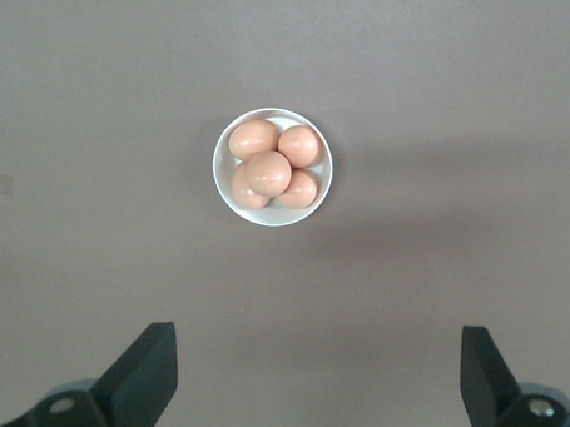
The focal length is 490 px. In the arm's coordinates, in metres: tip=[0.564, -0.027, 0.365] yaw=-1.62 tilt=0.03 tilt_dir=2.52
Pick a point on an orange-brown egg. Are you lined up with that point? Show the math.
Orange-brown egg: pixel (298, 143)
Where the gripper would land: (349, 167)
Gap right in the image ≈ -0.048 m
Gap up in the image ≈ 0.032 m
Image right, in the arm's axes = (cos(yaw), sin(yaw)) = (cos(-1.62), sin(-1.62)) = (-0.049, -0.999)
Image up, in the arm's axes = (-sin(yaw), cos(yaw)) = (0.999, -0.049)
Move = gap right × image right + gap up × image up = -0.048 × (-0.049, -0.999) + 0.032 × (0.999, -0.049) = (0.034, 0.046) m
New position = tip + move = (0.564, -0.027) + (0.034, 0.046) = (0.598, 0.019) m
Length of the move = √(0.034² + 0.046²) = 0.057 m
Lined up (within 0.02 m)? 0.057 ≥ 0.02, so no
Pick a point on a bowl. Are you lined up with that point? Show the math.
Bowl: pixel (273, 214)
Where the gripper would land: (349, 167)
Gap right in the image ≈ -0.078 m
Gap up in the image ≈ -0.043 m
Image right, in the arm's axes = (cos(yaw), sin(yaw)) = (cos(-1.62), sin(-1.62)) = (-0.049, -0.999)
Image up, in the arm's axes = (-sin(yaw), cos(yaw)) = (0.999, -0.049)
Move = gap right × image right + gap up × image up = -0.078 × (-0.049, -0.999) + (-0.043) × (0.999, -0.049) = (-0.039, 0.080) m
New position = tip + move = (0.564, -0.027) + (-0.039, 0.080) = (0.525, 0.053) m
Length of the move = √((-0.039)² + 0.080²) = 0.089 m
Lined up (within 0.02 m)? 0.089 ≥ 0.02, so no
